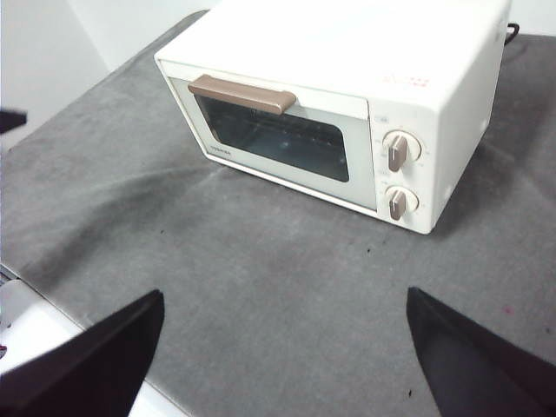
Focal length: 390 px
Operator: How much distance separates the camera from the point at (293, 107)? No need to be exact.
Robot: 42 cm
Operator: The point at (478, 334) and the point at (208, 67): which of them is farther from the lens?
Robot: the point at (208, 67)
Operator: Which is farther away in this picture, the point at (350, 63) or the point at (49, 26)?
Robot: the point at (49, 26)
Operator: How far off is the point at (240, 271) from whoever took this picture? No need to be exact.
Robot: 51 cm
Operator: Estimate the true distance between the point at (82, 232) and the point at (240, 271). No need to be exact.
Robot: 29 cm
